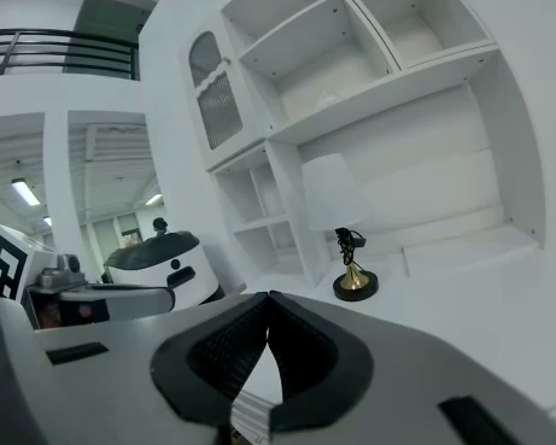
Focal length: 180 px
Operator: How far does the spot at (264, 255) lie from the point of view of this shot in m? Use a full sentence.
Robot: Relative to the camera, the spot at (264, 255) sits at a depth of 0.827 metres.
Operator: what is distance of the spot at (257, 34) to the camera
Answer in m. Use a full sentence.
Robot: The spot at (257, 34) appears at a camera distance of 0.582 metres.
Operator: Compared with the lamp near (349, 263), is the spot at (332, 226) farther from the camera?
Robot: nope
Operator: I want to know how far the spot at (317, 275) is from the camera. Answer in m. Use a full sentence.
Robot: From where the picture was taken, the spot at (317, 275) is about 0.620 metres away.
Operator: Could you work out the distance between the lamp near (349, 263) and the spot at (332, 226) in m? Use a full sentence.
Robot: The lamp near (349, 263) and the spot at (332, 226) sit about 0.140 metres from each other.
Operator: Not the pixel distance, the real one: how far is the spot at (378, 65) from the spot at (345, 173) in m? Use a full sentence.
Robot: The distance of the spot at (378, 65) from the spot at (345, 173) is about 0.374 metres.
